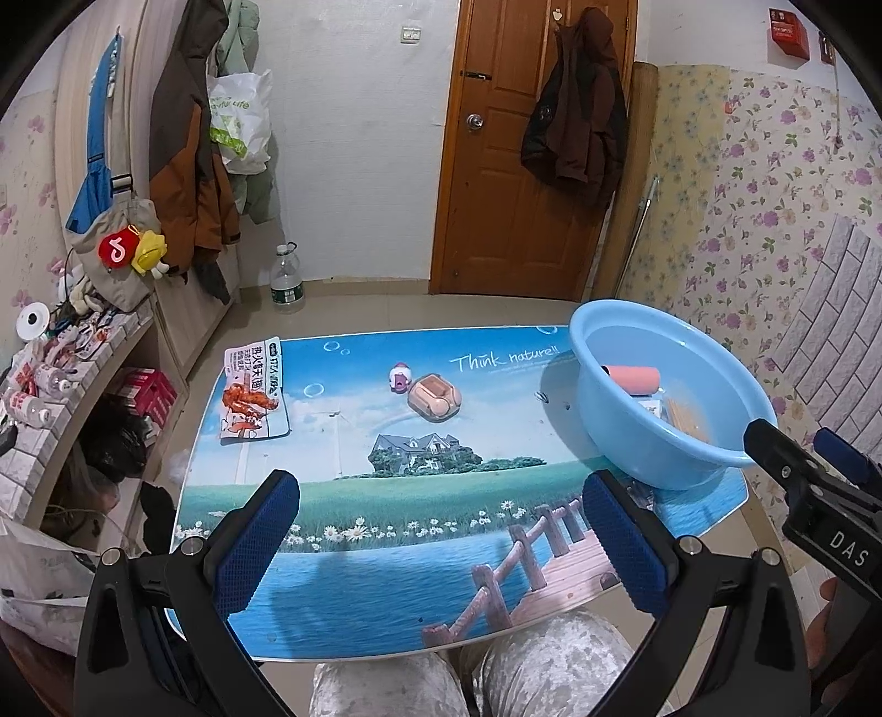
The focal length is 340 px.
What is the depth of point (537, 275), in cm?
172.7
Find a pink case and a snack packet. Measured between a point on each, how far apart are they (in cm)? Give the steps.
Pink case: at (435, 396), depth ≈ 30.5 cm
Snack packet: at (252, 394), depth ≈ 30.8 cm
Difference in the image plane ≈ 18.7 cm
Depth difference = 30.8 − 30.5 = 0.3 cm
Total distance = √(difference in the image plane² + depth difference²) = √(18.7² + 0.3²) = 18.7 cm
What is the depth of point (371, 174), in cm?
128.6
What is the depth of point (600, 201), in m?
1.35
